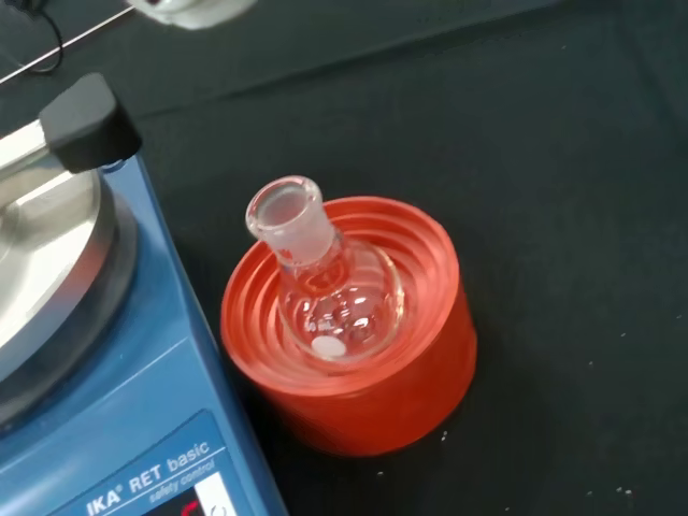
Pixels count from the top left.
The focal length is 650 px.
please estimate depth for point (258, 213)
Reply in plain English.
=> From the lens, point (258, 213) is about 22 cm away.
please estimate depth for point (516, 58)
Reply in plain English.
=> From the lens, point (516, 58) is about 38 cm away.
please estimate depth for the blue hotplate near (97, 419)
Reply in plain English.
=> From the lens, the blue hotplate near (97, 419) is about 22 cm away.
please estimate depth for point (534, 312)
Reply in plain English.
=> From the lens, point (534, 312) is about 27 cm away.
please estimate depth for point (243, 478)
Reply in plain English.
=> From the lens, point (243, 478) is about 20 cm away.
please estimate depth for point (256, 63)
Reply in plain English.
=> From the lens, point (256, 63) is about 46 cm away.
